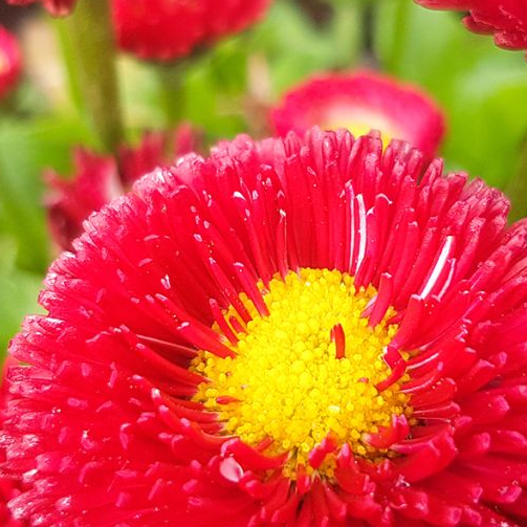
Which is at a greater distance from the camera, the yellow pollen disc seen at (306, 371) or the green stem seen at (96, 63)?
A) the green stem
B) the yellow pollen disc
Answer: A) the green stem
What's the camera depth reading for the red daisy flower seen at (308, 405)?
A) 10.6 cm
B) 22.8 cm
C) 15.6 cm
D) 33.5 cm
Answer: A) 10.6 cm
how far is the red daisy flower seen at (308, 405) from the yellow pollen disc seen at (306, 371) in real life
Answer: 0.3 cm
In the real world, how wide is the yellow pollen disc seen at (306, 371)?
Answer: 1.5 cm
